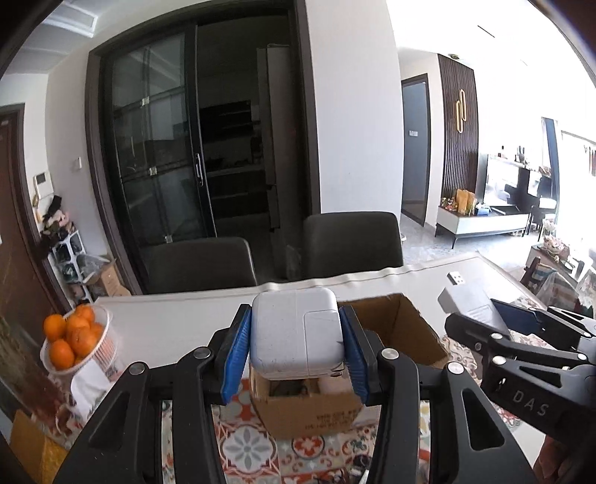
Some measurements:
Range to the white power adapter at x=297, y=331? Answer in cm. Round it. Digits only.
10

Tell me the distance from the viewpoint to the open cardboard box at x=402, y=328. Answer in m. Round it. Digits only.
0.33

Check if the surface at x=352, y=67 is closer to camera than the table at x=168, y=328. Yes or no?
no

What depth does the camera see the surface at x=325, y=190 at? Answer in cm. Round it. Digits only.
137

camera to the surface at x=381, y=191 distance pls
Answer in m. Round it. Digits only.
1.43

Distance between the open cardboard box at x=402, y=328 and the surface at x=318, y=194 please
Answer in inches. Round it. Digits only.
45

